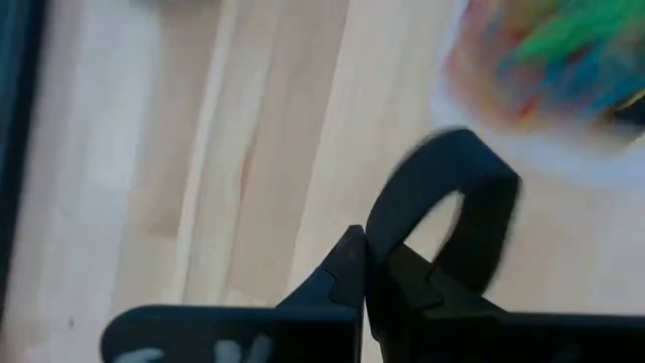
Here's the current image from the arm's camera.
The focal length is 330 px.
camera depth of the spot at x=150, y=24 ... 9.6 inches.
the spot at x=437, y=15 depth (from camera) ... 8.2 inches.
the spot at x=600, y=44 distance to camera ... 6.8 inches.
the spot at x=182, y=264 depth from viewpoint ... 9.7 inches.
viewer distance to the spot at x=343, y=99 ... 8.7 inches.
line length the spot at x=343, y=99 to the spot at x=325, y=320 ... 7.9 inches.
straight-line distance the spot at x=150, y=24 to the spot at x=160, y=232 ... 6.2 inches.
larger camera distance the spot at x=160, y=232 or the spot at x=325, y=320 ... The spot at x=160, y=232.
